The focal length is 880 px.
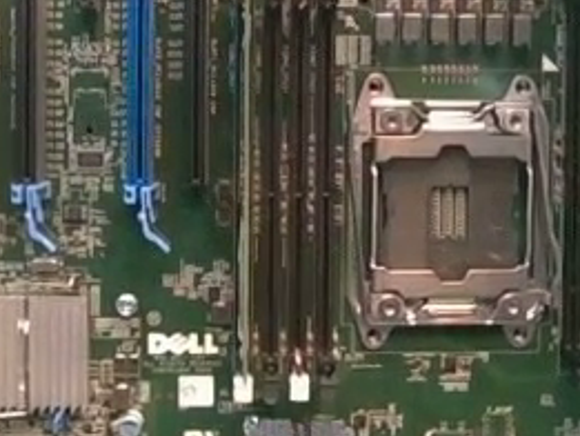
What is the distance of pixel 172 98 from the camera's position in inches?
12.75

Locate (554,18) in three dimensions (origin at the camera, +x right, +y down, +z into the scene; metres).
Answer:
(0.101, -0.076, 0.329)

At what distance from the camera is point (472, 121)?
12.89 inches

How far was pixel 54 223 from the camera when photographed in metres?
0.327

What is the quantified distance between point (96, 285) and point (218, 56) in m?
0.097

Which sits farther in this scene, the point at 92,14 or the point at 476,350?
the point at 476,350

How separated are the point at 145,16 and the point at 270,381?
0.143 meters

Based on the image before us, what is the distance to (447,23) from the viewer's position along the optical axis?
32.2 cm

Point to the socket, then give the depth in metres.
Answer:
(450, 212), 0.334 metres

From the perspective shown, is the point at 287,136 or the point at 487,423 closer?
the point at 287,136

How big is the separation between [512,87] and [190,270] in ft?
0.459

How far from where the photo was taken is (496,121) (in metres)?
0.329

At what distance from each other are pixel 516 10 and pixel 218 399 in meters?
0.185

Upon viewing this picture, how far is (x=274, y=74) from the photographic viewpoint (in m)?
0.324

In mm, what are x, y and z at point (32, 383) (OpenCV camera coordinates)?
(-95, 60, 327)

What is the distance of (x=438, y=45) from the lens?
0.327 metres

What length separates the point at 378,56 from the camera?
326 mm
